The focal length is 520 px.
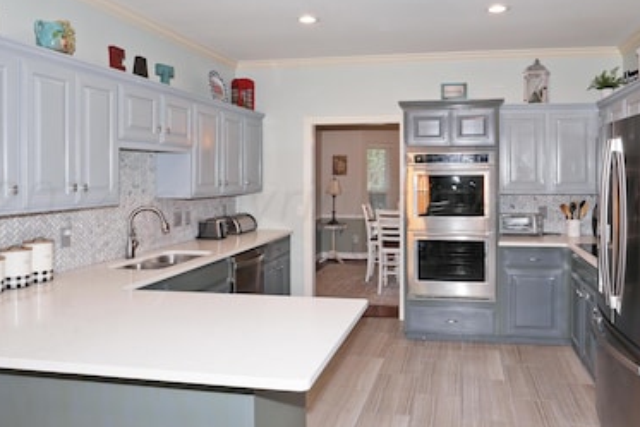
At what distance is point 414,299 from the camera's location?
4774 mm

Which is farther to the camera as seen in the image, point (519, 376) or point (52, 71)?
point (519, 376)

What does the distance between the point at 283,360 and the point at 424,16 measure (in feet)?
10.1

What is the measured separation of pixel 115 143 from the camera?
3412 millimetres

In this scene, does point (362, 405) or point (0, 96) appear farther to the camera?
point (362, 405)

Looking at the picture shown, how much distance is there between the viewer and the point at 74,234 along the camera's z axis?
3.57 metres

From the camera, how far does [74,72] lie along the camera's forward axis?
304cm

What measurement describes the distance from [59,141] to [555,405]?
339 centimetres

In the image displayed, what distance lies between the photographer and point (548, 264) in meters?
4.40

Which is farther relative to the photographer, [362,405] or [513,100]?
[513,100]

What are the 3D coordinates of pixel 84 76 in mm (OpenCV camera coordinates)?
(-1319, -786, 3121)

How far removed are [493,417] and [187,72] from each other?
150 inches

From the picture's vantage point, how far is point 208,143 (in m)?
4.55

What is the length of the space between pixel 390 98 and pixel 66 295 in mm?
3529

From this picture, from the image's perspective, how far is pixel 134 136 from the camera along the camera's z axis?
359 centimetres

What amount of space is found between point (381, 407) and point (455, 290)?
63.4 inches

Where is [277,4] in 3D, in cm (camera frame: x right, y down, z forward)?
(-29, -148, 369)

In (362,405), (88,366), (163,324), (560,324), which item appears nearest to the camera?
(88,366)

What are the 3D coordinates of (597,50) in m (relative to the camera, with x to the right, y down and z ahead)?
(2.68, -1.57, 4.68)

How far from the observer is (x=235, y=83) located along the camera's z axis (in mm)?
5334

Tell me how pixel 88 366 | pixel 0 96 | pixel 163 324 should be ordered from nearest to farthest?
pixel 88 366 < pixel 163 324 < pixel 0 96

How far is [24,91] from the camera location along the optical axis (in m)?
2.70

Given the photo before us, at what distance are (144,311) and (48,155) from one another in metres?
1.10
